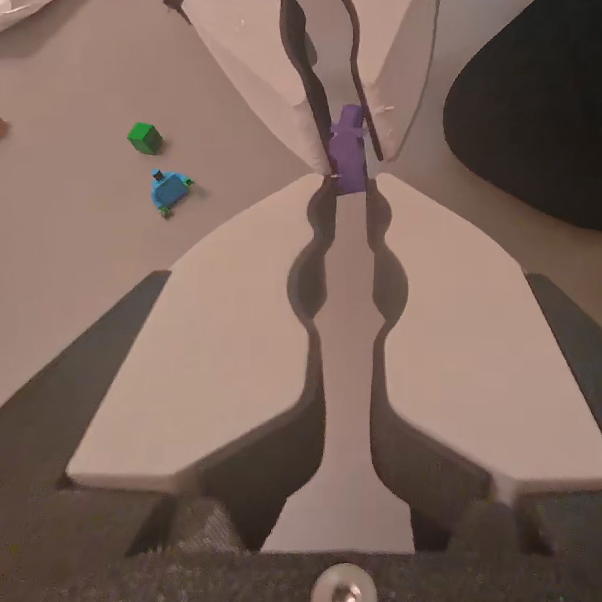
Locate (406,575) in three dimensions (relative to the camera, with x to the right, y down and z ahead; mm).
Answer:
(10, 24, 55)

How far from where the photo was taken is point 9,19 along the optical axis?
418mm

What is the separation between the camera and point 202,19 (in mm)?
128

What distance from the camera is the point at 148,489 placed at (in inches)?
2.66

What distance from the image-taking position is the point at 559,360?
0.078m

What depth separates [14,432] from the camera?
0.242 ft

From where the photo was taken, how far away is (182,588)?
0.055m

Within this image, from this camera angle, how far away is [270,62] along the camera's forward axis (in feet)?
0.411

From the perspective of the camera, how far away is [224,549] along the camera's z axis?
6.1cm

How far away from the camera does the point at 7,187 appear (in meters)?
0.344

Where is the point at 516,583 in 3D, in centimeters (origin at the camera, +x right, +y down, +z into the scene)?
(2.0, 2.5, 5.3)
